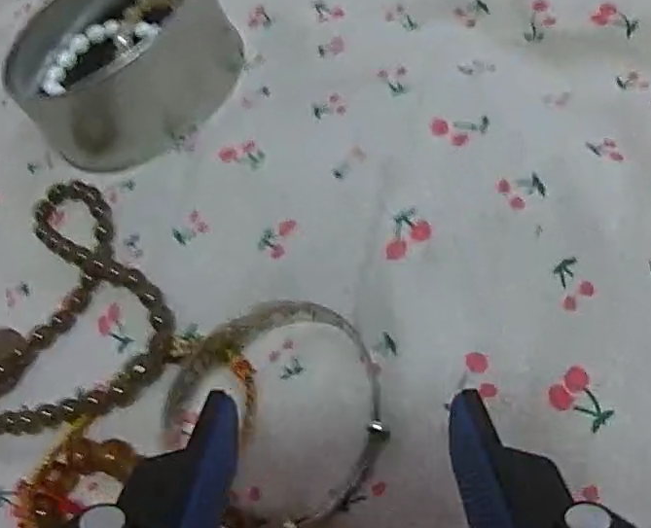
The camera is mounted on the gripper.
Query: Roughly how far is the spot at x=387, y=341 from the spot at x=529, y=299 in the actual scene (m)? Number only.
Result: 0.040
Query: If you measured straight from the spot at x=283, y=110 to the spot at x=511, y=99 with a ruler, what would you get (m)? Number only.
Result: 0.084
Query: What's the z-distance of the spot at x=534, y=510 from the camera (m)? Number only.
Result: 0.081
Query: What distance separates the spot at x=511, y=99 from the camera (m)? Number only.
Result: 0.188
